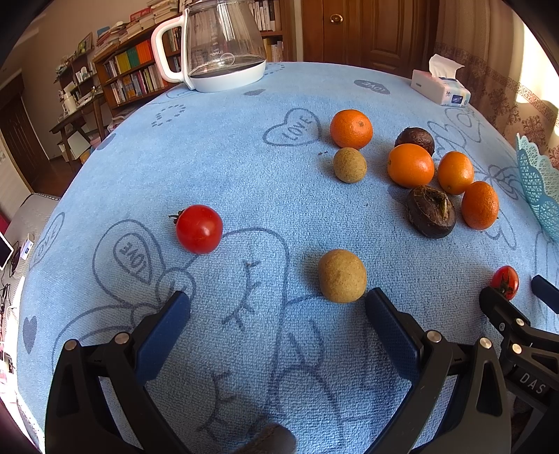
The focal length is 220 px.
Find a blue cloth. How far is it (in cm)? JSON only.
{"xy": [227, 167], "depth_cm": 17.3}
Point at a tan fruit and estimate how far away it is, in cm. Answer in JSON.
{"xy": [342, 275], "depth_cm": 9.6}
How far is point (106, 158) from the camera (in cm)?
19.9
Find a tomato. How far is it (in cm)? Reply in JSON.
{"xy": [198, 229], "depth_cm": 11.3}
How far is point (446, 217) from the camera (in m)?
0.11
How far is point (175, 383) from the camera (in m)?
0.08
